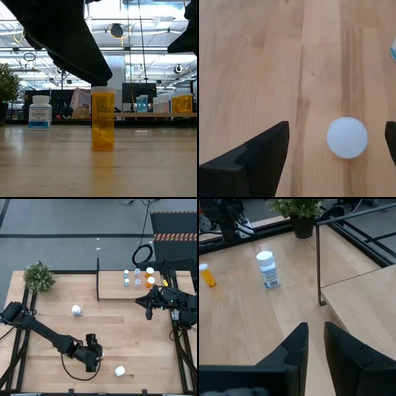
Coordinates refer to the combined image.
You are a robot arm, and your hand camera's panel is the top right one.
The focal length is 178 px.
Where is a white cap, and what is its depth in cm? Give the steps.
Location: (347, 137)
Endpoints: (347, 116), (347, 158)
Size in the image = 158 - 116 = 42 px
Real size ≈ 2.6 cm
Distance from the camera = focal length * real size / size in the image = 178 * 2.6 / 42 = 11.0 cm
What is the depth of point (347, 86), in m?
0.190
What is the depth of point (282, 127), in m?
0.097
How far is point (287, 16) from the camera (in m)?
0.233
